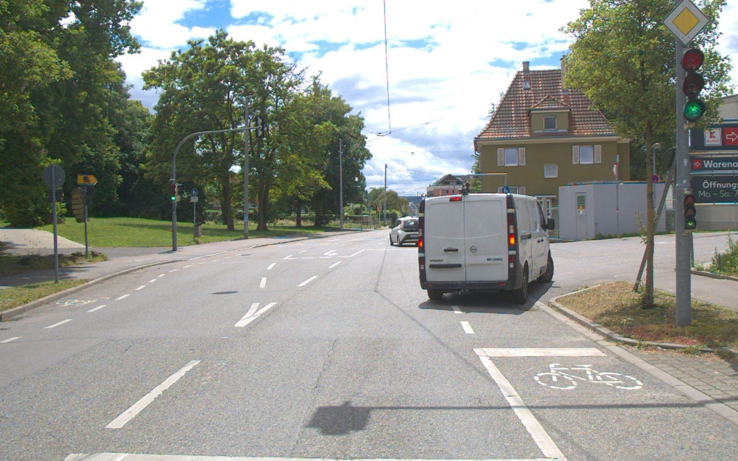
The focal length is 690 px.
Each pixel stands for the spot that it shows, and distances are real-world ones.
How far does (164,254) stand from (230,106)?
29.0 meters

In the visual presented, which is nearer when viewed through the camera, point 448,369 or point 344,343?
point 448,369

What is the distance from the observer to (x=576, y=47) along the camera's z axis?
11.1 m

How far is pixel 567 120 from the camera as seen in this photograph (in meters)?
50.8

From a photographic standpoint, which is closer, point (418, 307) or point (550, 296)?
point (418, 307)

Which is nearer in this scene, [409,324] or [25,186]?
[409,324]

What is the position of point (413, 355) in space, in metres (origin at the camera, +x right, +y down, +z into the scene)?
(0.51, 1.38, 8.06)

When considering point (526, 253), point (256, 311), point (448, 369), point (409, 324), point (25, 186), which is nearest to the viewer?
point (448, 369)

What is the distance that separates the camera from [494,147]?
51.6 m

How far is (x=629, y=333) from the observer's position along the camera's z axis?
867 centimetres

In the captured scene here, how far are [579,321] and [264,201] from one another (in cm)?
5610

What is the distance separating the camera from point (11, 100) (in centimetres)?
1293

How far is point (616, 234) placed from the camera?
32.8 m

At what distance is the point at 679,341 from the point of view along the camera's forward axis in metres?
8.01

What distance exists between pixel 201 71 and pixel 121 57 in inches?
1426

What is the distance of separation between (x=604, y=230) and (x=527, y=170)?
18.1m

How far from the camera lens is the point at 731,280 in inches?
539

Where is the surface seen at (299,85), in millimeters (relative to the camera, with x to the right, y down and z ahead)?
(-6779, -13624, 68167)

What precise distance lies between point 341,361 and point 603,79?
22.1 feet

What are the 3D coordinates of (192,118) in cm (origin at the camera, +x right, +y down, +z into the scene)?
(-1471, -892, 5767)

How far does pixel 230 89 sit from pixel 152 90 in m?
9.15

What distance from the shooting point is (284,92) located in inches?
2432

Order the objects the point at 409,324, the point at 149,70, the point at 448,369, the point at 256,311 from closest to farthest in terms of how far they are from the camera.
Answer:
the point at 448,369 → the point at 409,324 → the point at 256,311 → the point at 149,70
